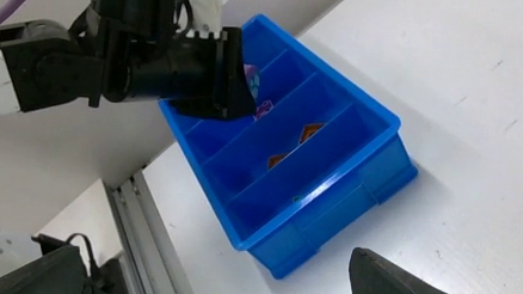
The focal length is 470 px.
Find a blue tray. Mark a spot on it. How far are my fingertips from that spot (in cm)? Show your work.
Where the fingertips would meet: pixel (214, 259), depth ≈ 14.9 cm
Blue tray: pixel (363, 159), depth ≈ 43.2 cm
Forward = object depth − fingertip depth = 43.2 − 14.9 = 28.3 cm
Right of the fingertips ≈ 12.6 cm
Down from the fingertips ≈ -5.5 cm
Straight-line distance = √(forward² + right² + down²) = √(28.3² + 12.6² + (-5.5)²) = 31.5 cm
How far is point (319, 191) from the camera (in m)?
0.439
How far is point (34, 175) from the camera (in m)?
0.772
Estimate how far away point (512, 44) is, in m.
0.512
